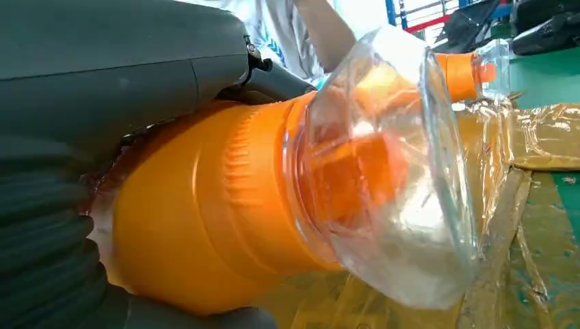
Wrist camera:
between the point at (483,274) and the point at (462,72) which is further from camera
point at (462,72)

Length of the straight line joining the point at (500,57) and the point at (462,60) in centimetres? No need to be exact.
4

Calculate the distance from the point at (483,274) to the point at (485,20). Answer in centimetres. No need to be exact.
65

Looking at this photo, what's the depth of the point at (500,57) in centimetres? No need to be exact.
31

